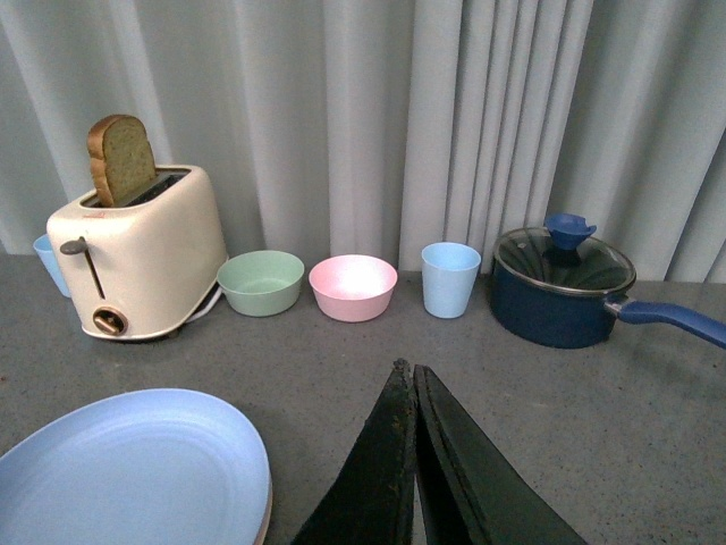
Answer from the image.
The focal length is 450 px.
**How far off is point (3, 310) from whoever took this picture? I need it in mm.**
Roughly 607 mm

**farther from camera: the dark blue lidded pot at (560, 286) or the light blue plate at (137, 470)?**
The dark blue lidded pot

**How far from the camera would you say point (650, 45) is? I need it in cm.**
Roughly 52.0 cm

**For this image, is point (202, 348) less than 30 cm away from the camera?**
No

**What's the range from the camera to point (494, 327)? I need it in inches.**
Roughly 23.1 in

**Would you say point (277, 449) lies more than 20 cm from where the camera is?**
Yes

